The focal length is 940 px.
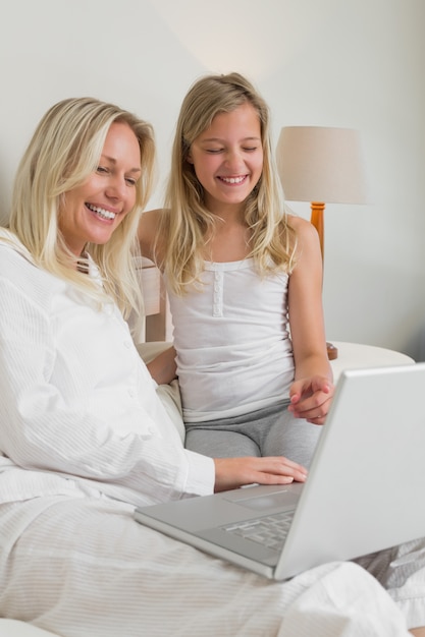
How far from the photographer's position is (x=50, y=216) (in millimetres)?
1521

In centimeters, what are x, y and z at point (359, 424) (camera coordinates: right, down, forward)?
(15, 11, 94)

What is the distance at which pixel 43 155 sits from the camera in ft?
5.11

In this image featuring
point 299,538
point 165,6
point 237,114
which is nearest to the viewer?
point 299,538

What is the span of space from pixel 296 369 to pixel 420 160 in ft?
6.94

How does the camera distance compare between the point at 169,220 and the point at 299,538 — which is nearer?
the point at 299,538

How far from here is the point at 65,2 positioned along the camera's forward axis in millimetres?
1990

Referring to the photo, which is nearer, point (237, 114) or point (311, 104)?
point (237, 114)

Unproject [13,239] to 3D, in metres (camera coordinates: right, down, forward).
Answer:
(-0.31, -0.12, 1.47)

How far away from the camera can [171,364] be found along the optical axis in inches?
79.4

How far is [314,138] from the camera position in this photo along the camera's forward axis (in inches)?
103

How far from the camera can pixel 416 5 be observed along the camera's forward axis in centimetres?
364

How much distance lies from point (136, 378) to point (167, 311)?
72cm

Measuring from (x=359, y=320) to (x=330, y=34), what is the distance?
3.50 feet

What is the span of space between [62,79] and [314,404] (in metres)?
0.91

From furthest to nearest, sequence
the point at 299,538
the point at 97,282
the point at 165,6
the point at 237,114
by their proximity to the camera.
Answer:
the point at 165,6, the point at 237,114, the point at 97,282, the point at 299,538

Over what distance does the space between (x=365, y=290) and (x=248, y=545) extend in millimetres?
2618

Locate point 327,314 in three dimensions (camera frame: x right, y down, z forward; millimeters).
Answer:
(419, -13, 3404)

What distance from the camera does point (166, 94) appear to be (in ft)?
7.89

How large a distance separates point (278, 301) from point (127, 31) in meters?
0.79

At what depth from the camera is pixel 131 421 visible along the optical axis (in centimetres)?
149

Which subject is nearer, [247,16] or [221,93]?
[221,93]

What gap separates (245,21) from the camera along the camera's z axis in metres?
2.77
